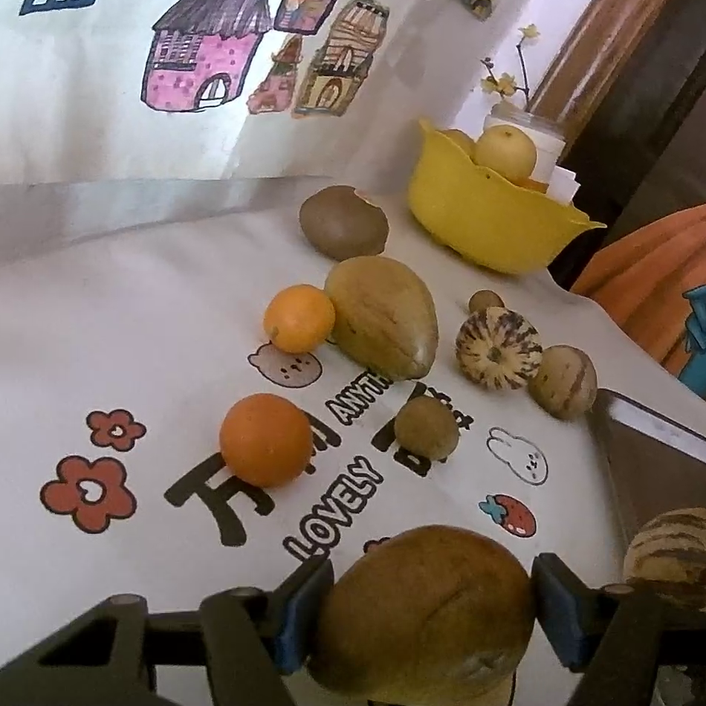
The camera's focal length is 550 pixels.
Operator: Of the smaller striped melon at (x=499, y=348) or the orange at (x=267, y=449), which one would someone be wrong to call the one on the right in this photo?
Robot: The orange.
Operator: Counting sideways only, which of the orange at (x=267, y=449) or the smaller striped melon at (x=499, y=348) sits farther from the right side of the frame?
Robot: The orange.
